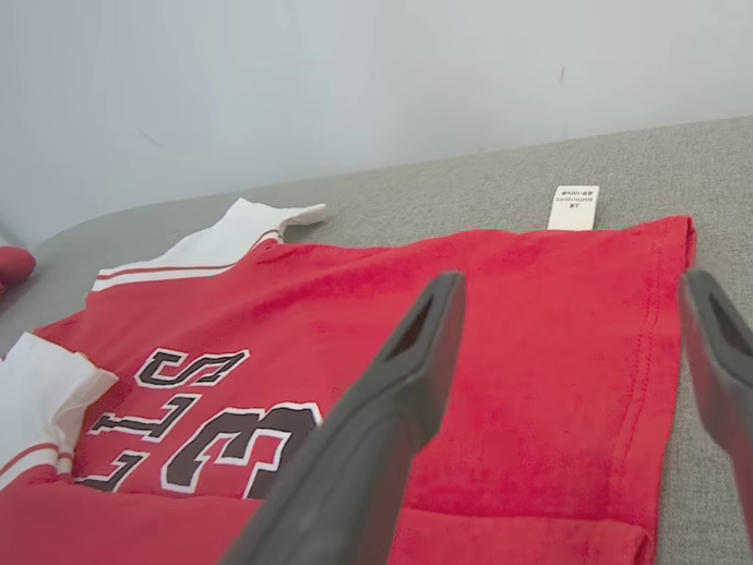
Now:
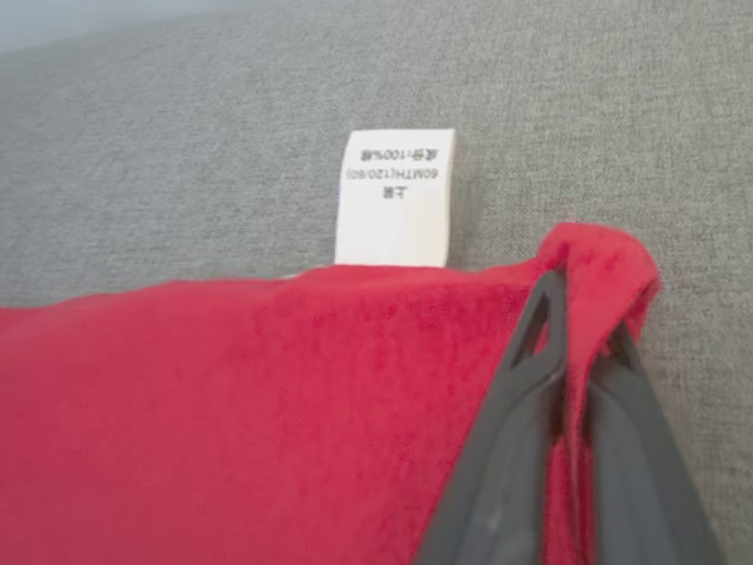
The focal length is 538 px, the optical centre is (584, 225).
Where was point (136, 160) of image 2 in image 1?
[434, 206]
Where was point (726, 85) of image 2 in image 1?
[716, 169]
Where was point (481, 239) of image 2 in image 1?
[605, 220]
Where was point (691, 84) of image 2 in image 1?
[700, 169]
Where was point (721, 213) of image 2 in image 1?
[708, 207]
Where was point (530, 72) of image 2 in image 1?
[627, 168]
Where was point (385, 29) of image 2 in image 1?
[554, 157]
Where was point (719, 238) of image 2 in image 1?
[706, 214]
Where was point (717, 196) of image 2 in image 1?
[707, 203]
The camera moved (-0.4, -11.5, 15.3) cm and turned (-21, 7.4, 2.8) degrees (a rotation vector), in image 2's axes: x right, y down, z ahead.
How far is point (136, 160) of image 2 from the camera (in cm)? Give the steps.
Match in image 1: (434, 206)
Lens distortion: too large to triangulate
Estimated depth ~ 17.5 cm
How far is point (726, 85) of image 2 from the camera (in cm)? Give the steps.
Match in image 1: (716, 169)
Lens distortion: small
Without the rotation = (716, 169) rotated by (21, -7.4, -2.8) degrees = (646, -50)
Parallax in y = -50 - 85 = -135 px
Pixels from centre = -50 - 225 = -275 px
Depth = (focal length * move down - pixels from centre * move ahead) / parallax = (538 * (-11.5) - (-275) * 15.3) / (-135) = (-6187 - (-4207.5)) / (-135) = -1979.5 / (-135) = 14.7 cm
